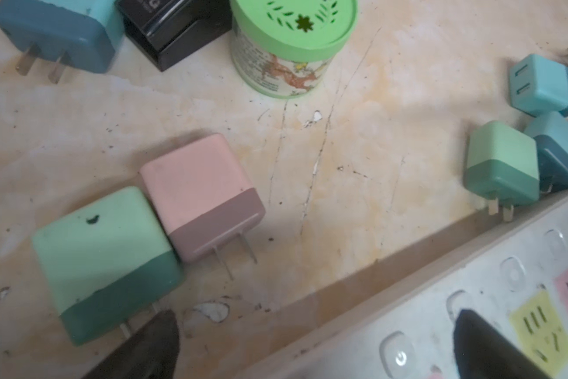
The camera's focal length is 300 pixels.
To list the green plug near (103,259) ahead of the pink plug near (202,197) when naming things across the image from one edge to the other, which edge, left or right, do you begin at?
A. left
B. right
A

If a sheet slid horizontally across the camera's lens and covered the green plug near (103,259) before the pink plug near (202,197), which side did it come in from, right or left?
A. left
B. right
A

